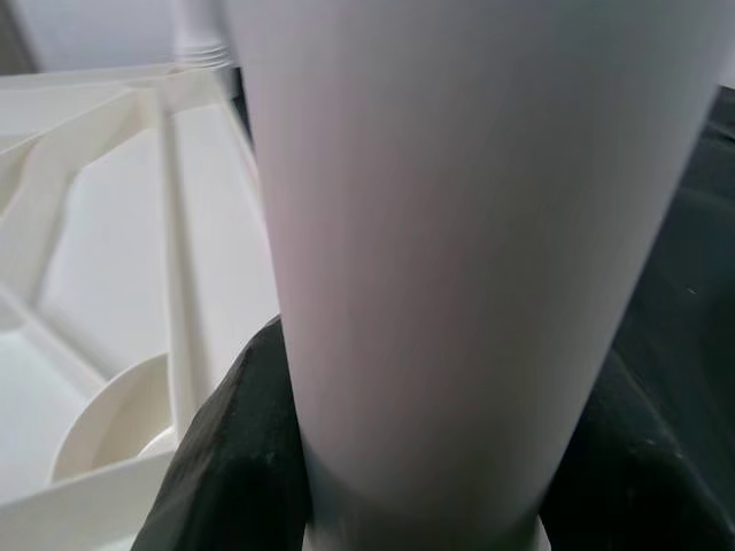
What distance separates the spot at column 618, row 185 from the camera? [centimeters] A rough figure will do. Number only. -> 5
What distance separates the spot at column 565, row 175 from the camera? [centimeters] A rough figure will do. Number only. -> 5
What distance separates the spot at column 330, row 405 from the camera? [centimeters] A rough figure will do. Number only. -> 6
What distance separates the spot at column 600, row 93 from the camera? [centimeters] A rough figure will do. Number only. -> 5
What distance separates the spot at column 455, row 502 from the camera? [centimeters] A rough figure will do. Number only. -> 6
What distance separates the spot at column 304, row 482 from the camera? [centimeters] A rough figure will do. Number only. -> 6
